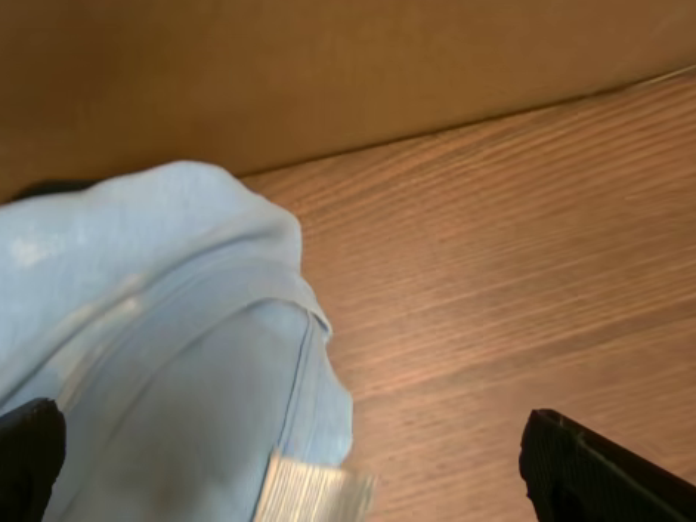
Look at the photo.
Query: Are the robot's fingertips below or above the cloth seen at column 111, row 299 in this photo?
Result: Below.
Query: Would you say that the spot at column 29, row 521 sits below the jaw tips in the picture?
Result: Yes.
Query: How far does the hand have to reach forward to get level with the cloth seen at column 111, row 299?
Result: 54 millimeters.
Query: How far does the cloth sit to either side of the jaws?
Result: Left: 55 millimeters.
